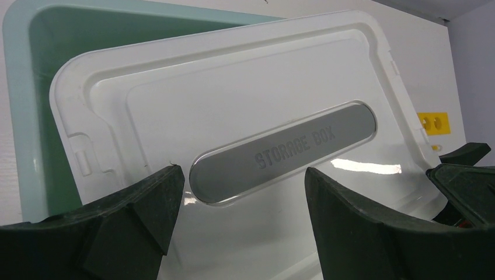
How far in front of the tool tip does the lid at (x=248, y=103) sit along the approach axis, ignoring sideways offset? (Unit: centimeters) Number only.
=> 5.9
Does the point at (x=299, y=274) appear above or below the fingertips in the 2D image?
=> below
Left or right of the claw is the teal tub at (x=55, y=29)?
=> left
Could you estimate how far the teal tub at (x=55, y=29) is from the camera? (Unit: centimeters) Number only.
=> 16.6
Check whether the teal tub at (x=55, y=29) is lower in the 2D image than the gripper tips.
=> no
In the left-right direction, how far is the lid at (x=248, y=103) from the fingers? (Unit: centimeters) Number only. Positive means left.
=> -0.2
